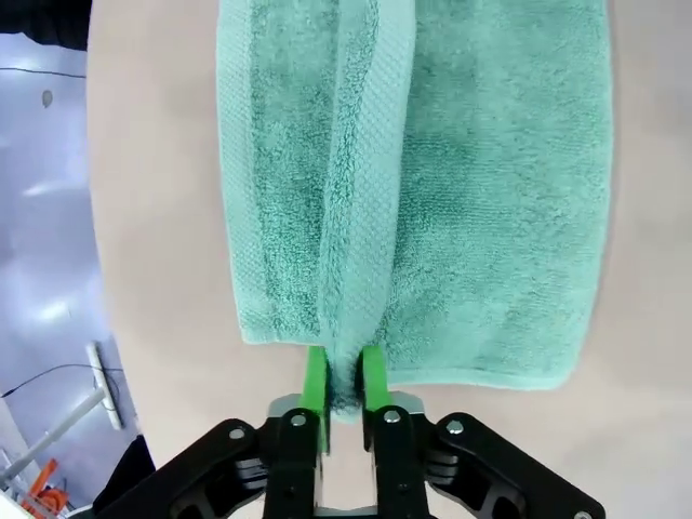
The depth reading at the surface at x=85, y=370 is 63.7 in.
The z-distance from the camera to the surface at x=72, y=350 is 62.9 in.
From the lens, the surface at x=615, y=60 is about 5.1 in away.
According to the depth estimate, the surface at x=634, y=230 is 6.0 in from the camera.
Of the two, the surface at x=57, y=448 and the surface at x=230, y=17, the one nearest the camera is the surface at x=230, y=17.
